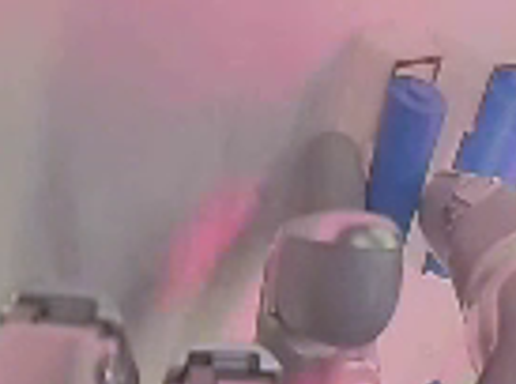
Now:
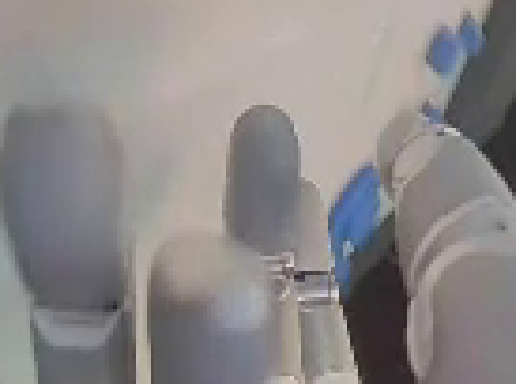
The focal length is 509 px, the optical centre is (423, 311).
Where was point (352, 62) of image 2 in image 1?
[413, 330]
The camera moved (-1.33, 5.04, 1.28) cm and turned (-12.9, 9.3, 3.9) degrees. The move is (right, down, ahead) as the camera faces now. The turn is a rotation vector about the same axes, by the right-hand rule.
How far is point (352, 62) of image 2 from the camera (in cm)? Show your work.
Match in image 1: (413, 330)
Lens distortion: too large to triangulate
Estimated depth ≈ 23.9 cm
